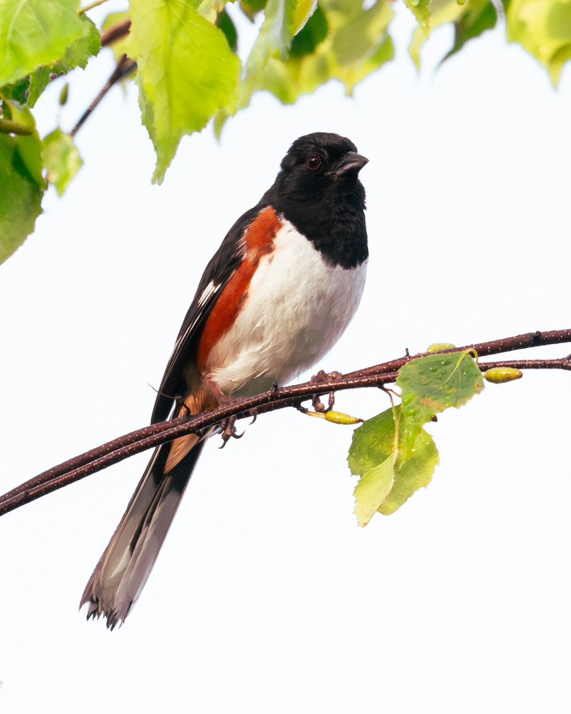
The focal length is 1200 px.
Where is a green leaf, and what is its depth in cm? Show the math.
Pixel: (372, 463)
Opposite edges: (365, 525), (382, 412)
Span in the image = √((382 − 365)² + (525 − 412)²) = 114 px
True span ≈ 4.0 cm
Depth = focal length × true span ÷ span in the image = 1200 × 4.0 ÷ 114 = 42.1 cm
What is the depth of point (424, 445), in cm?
42.2
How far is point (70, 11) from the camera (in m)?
0.342
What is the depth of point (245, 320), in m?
0.606
